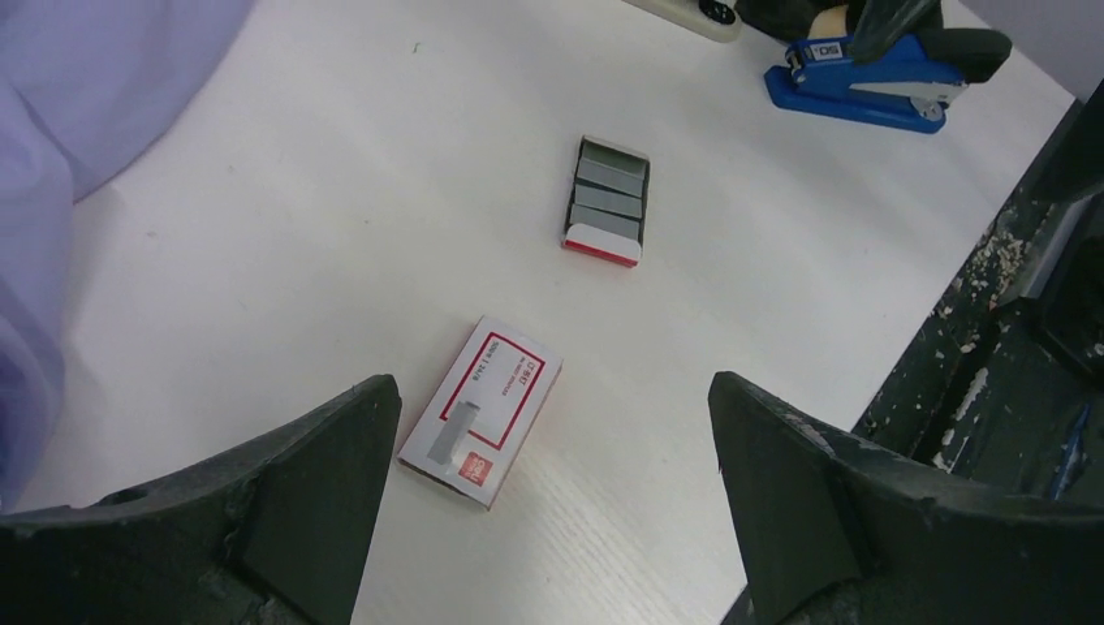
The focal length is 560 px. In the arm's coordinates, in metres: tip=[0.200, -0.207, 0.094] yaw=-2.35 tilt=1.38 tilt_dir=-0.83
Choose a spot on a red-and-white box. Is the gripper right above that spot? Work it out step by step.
Red-and-white box: at (461, 445)
Where the gripper would land: (506, 455)
Gap right in the image ≈ -0.018 m
Gap up in the image ≈ 0.002 m
Image right, in the arm's axes = (cos(yaw), sin(yaw)) = (cos(-2.35), sin(-2.35)) = (-0.703, -0.711)
Image up, in the arm's axes = (-sin(yaw), cos(yaw)) = (0.711, -0.703)
Move = gap right · image right + gap up · image up = -0.018 · (-0.703, -0.711) + 0.002 · (0.711, -0.703) = (0.014, 0.011) m
Target = tip + move = (0.200, -0.207) + (0.014, 0.011) = (0.214, -0.196) m
Length of the move = √(0.014² + 0.011²) = 0.018 m
Lined up (within 0.02 m)? 0.018 < 0.02, so yes
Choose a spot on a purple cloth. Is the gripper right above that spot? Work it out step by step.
Purple cloth: at (108, 61)
Where the gripper would land: (506, 455)
Gap right in the image ≈ -0.170 m
Gap up in the image ≈ 0.140 m
Image right, in the arm's axes = (cos(yaw), sin(yaw)) = (cos(-2.35), sin(-2.35)) = (-0.703, -0.711)
Image up, in the arm's axes = (-sin(yaw), cos(yaw)) = (0.711, -0.703)
Move = gap right · image right + gap up · image up = -0.170 · (-0.703, -0.711) + 0.140 · (0.711, -0.703) = (0.219, 0.022) m
Target = tip + move = (0.200, -0.207) + (0.219, 0.022) = (0.419, -0.185) m
Length of the move = √(0.219² + 0.022²) = 0.220 m
Lined up (within 0.02 m)? 0.220 ≥ 0.02, so no
